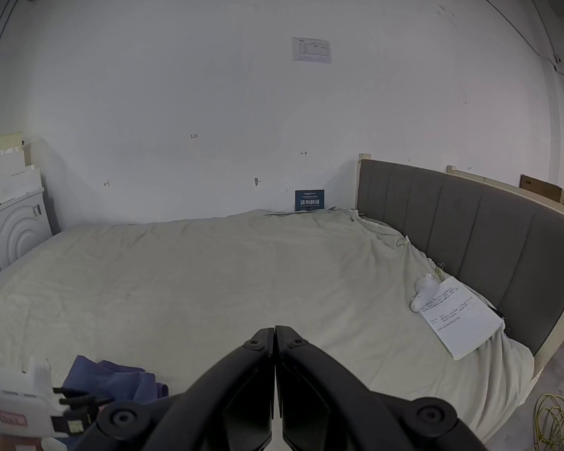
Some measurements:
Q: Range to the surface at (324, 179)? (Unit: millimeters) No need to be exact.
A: about 1265 mm
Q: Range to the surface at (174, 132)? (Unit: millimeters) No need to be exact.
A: about 1061 mm
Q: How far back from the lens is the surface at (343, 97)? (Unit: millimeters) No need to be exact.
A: about 1109 mm
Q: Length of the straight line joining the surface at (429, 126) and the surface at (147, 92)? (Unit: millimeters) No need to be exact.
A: about 1853 mm
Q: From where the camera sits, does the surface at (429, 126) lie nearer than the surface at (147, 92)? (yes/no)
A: no
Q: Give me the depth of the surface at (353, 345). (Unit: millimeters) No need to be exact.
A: about 372 mm
